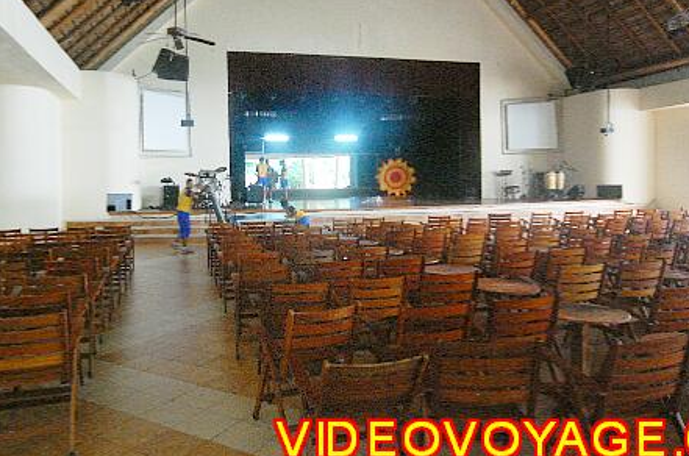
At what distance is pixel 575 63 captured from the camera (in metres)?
19.1

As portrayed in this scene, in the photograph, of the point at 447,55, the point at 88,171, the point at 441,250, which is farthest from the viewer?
the point at 447,55

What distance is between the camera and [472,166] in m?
19.0

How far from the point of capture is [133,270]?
343 inches

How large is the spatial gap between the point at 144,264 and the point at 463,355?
8140mm

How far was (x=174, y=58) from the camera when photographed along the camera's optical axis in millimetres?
12006

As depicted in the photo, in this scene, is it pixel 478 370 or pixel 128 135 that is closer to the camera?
pixel 478 370

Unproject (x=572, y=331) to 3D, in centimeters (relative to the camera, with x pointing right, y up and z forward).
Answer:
(166, -75, 405)

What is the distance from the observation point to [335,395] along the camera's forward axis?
240 centimetres

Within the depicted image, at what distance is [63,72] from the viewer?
10770 millimetres

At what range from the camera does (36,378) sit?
9.73 feet

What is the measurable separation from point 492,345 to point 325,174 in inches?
766

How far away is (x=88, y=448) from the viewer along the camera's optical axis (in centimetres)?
296

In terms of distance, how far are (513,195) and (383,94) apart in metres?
5.87

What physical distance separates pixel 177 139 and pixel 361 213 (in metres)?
5.92

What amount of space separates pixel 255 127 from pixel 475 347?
1809 cm

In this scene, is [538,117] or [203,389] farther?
[538,117]

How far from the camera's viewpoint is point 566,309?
154 inches

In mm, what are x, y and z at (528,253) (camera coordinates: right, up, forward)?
(1879, -249, 5555)

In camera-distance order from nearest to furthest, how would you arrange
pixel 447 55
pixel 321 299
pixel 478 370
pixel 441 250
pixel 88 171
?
pixel 478 370 → pixel 321 299 → pixel 441 250 → pixel 88 171 → pixel 447 55

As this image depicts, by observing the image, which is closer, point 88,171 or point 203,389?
point 203,389

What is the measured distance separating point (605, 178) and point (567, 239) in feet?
39.1

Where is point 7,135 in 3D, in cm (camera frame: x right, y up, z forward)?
(-735, 202, 1050)
